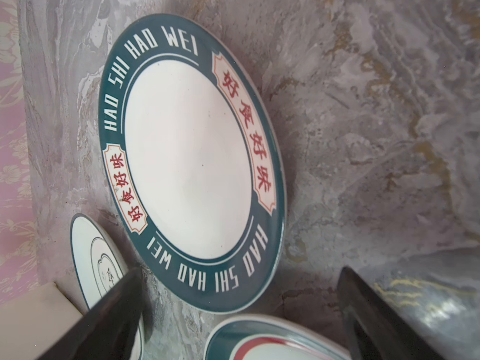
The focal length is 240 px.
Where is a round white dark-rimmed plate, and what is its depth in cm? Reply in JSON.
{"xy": [194, 171], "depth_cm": 16.4}
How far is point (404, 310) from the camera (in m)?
0.102
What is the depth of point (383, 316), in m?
0.069
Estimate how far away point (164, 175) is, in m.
0.187
